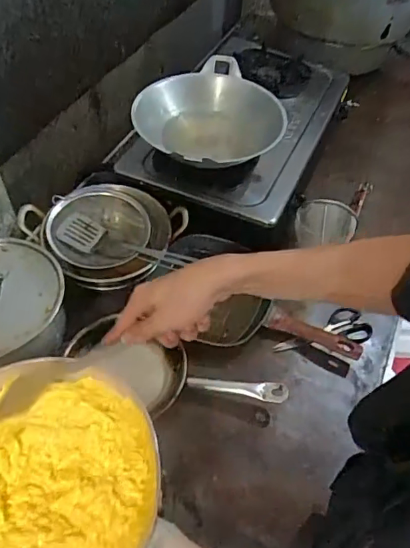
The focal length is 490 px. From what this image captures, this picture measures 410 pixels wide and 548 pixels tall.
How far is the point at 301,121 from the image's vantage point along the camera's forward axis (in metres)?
1.181

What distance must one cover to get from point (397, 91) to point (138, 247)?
957 mm

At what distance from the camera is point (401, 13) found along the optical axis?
1.336m

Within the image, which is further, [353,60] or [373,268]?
[353,60]

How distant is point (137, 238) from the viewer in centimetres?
95.1

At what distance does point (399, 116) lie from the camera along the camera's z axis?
136.9 centimetres

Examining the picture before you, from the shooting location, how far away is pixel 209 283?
1.578 ft

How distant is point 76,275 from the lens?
89.6cm

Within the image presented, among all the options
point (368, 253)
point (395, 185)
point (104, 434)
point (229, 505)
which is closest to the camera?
point (368, 253)

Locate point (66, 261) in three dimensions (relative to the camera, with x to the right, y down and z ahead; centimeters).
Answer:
(-25.5, -2.5, 91.2)

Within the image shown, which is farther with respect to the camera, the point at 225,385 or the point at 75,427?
the point at 225,385

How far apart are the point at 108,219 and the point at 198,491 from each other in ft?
1.762

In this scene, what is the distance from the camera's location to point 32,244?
0.904m

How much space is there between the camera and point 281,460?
805mm

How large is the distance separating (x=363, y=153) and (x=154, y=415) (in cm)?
85.8

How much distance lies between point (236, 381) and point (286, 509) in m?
0.208

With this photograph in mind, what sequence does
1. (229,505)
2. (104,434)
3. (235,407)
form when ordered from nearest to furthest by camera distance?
(104,434), (229,505), (235,407)

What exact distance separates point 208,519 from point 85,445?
23.0cm

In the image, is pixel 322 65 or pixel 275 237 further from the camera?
pixel 322 65

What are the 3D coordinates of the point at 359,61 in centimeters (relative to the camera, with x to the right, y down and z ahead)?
(45.0, -61.9, 139.9)

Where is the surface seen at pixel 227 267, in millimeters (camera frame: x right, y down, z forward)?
(22, -6, 480)

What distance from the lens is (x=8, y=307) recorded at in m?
0.813

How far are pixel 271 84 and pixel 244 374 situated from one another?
2.913 feet
